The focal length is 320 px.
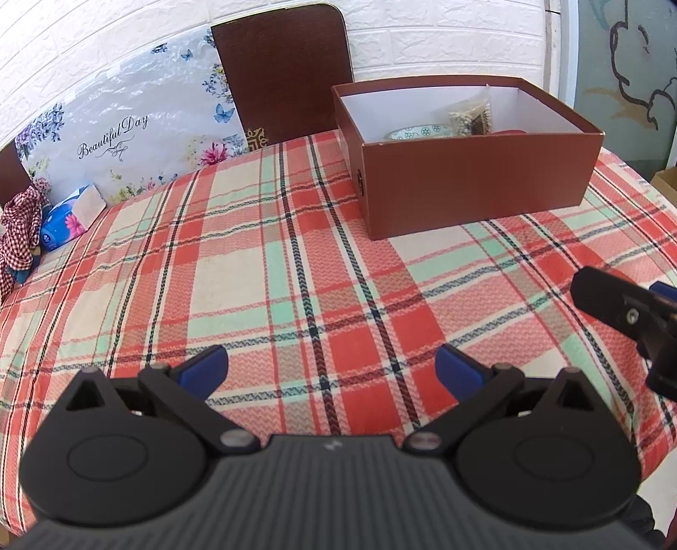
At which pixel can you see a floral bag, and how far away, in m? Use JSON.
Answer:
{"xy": [121, 138], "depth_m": 0.435}

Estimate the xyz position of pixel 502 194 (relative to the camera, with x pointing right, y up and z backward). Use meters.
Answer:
(0.165, 0.081, -0.282)

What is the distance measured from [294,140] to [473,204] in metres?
0.336

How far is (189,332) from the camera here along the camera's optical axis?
260 mm

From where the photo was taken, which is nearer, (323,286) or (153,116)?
(323,286)

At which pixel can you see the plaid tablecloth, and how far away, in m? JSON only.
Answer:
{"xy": [262, 270], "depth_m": 0.303}

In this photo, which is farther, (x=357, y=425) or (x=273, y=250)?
(x=273, y=250)

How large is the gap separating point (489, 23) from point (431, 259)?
55.9cm

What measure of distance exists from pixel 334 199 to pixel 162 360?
257 mm

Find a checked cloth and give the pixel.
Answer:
(19, 232)

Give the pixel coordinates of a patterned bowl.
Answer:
[418,132]

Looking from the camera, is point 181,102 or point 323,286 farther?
point 181,102

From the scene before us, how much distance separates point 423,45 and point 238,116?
0.365 metres

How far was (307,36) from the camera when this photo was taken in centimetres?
40.6

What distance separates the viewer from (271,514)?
0.131 feet

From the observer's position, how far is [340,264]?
294 mm

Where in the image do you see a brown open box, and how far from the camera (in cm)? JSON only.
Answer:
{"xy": [475, 185], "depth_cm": 27.0}

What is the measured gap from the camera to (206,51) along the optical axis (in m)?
0.384

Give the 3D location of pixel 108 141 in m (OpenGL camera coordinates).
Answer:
(-0.417, 0.243, -0.429)

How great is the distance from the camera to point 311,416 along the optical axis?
19.5 centimetres

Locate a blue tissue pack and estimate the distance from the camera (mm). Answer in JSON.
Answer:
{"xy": [72, 219], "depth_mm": 415}

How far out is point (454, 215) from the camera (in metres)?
0.298

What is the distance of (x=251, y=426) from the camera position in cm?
19.4
